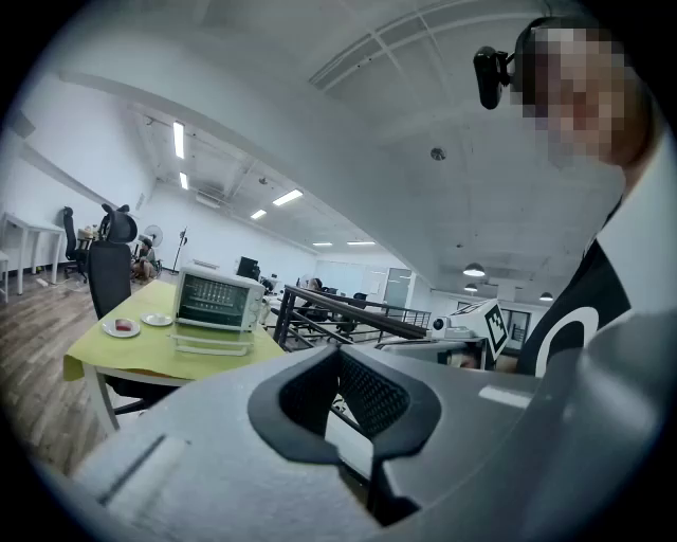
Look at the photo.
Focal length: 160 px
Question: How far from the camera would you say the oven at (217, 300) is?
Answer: approx. 0.70 m

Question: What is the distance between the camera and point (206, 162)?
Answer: approx. 3.12 m

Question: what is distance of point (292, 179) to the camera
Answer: approx. 1.66 m

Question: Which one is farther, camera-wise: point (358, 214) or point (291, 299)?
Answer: point (358, 214)

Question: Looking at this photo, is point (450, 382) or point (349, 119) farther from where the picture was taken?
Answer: point (349, 119)

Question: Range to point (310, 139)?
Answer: approx. 1.34 m

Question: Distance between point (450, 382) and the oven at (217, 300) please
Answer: approx. 0.94 m

